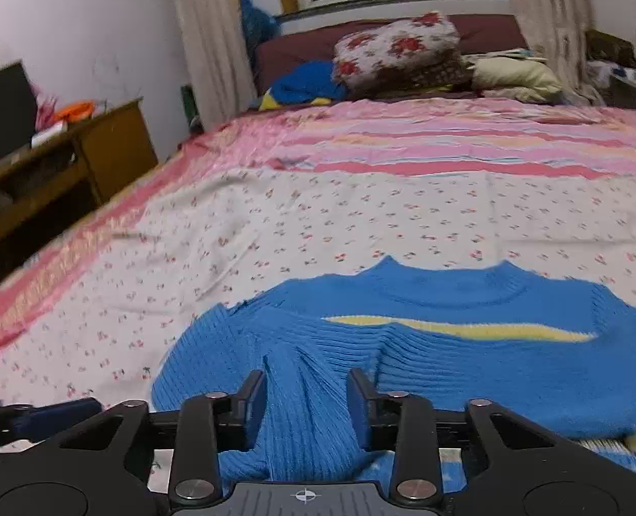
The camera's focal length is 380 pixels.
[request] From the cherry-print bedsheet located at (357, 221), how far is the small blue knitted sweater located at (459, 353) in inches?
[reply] 11.1 inches
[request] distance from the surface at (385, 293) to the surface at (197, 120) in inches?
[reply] 93.3 inches
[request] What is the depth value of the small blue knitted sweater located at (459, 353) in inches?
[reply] 10.3 inches
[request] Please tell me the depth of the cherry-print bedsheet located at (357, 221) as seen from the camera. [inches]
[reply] 20.2 inches
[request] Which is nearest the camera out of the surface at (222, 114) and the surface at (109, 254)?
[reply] The surface at (109, 254)
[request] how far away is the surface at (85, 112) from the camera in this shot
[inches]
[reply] 52.2 inches
